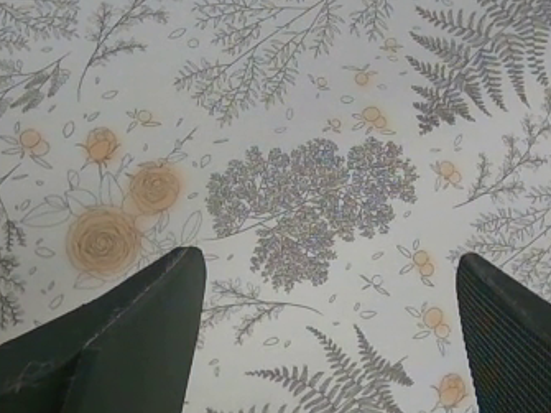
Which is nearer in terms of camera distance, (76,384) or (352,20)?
(76,384)

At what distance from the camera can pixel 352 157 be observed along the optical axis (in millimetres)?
399

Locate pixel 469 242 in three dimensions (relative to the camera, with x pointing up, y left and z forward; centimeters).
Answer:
(-2.3, -12.3, 40.0)

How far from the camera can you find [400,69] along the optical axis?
414 mm

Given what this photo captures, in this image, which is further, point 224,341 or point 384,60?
point 384,60

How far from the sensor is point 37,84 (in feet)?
1.243

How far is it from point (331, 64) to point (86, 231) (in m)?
0.179

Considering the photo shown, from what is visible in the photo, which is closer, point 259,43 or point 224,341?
point 224,341

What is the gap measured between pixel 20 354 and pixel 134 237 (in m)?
0.286

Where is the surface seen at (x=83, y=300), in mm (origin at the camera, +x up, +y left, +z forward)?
(-51, 104, 362)

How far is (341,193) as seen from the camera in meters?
0.394

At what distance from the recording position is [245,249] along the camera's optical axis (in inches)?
14.93

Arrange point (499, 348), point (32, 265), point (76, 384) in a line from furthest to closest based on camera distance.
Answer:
1. point (32, 265)
2. point (499, 348)
3. point (76, 384)

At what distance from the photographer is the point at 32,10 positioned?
386 mm

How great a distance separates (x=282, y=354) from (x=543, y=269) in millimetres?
177

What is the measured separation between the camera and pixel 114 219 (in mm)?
372

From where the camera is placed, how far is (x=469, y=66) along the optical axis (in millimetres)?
423

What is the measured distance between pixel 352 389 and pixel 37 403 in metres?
0.319

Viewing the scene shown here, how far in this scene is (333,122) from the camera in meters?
0.401

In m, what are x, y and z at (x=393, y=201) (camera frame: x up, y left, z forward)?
(0.003, -0.074, 0.398)

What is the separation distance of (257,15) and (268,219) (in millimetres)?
130

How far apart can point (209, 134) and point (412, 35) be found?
0.495 feet

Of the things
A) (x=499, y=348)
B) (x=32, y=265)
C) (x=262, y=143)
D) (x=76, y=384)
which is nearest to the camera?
(x=76, y=384)
